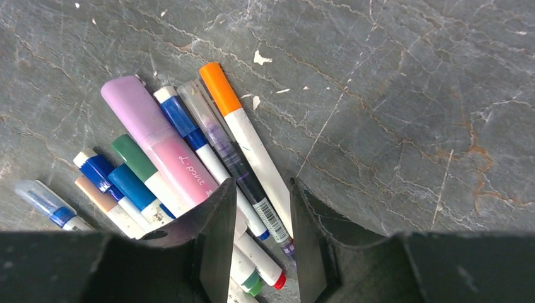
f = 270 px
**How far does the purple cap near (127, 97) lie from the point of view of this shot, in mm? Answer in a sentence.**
The distance from the camera to the purple cap near (127, 97) is 153 millimetres.

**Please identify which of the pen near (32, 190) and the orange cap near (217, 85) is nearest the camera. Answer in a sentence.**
Measured from the camera, the closer of the pen near (32, 190) and the orange cap near (217, 85) is the orange cap.

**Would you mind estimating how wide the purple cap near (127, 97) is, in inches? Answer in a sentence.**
Side to side, the width of the purple cap near (127, 97) is about 0.9 inches.

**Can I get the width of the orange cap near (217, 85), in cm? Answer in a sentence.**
The orange cap near (217, 85) is approximately 1.2 centimetres in width.

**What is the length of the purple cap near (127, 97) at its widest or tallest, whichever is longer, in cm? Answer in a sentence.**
In real life, the purple cap near (127, 97) is about 3.7 centimetres long.

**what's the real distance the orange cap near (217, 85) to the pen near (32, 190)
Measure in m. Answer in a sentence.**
The distance from the orange cap near (217, 85) to the pen near (32, 190) is 0.153 metres.

